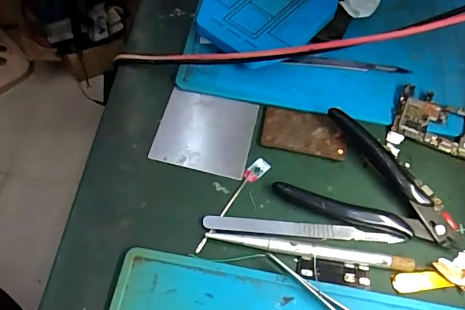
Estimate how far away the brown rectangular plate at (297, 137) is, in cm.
31.0
